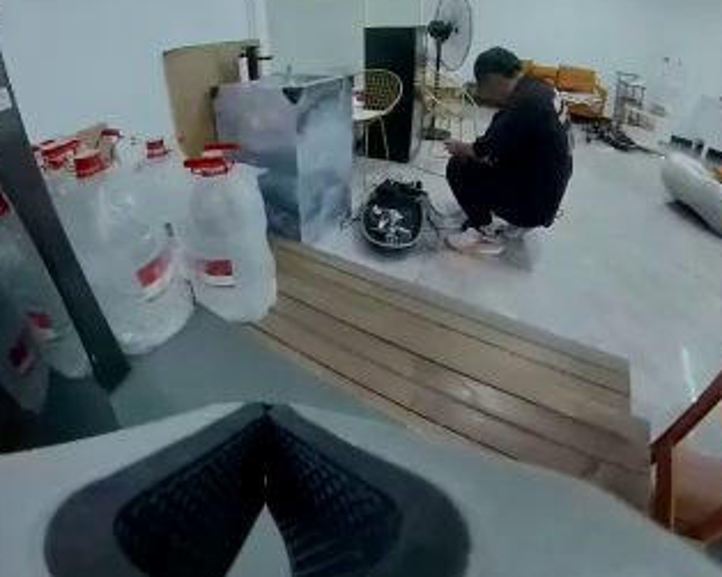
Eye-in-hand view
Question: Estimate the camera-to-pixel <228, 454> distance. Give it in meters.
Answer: 0.09 m.

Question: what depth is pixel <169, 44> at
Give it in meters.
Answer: 1.09 m.

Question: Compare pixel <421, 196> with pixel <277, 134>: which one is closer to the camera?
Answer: Pixel <277, 134>.

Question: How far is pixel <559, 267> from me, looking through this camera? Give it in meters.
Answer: 1.71 m.

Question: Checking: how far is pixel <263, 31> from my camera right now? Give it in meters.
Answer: 1.50 m.

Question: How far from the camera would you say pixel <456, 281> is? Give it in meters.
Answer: 1.56 m.

